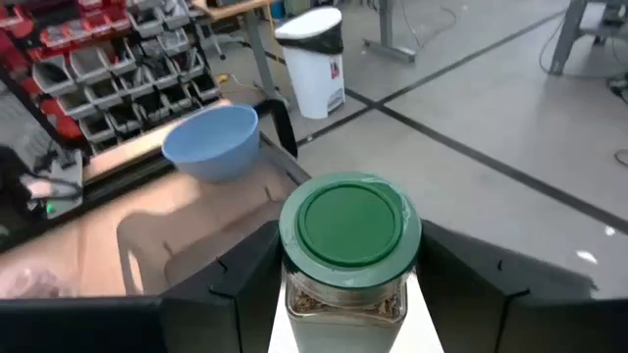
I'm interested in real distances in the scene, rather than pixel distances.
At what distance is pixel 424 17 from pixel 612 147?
2.471 metres

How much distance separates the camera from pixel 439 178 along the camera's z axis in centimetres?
160.3

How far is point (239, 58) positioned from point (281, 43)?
1.645 m

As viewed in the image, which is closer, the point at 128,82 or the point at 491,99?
the point at 128,82

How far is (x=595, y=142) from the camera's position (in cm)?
160.5

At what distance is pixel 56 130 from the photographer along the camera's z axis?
2087mm

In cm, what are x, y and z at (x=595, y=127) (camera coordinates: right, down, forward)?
(150.4, -27.1, 168.5)

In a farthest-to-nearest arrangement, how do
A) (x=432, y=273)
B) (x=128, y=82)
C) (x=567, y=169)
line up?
(x=128, y=82) > (x=567, y=169) > (x=432, y=273)

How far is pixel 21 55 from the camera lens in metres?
1.730

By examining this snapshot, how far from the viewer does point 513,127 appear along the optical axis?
5.915 feet

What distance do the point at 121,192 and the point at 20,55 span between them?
1.973m

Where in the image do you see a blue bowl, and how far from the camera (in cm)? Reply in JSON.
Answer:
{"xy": [211, 142], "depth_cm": 52.8}

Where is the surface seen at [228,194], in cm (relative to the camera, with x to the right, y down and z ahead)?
(-11.7, 2.2, 42.6)

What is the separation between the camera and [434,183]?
158.5 cm

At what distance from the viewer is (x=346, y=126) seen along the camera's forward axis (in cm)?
209.8

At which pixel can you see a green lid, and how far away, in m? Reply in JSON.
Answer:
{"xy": [350, 221], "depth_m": 0.096}

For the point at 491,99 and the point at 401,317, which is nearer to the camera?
the point at 401,317

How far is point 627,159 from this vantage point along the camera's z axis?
148.7cm

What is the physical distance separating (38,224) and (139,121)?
1668 millimetres
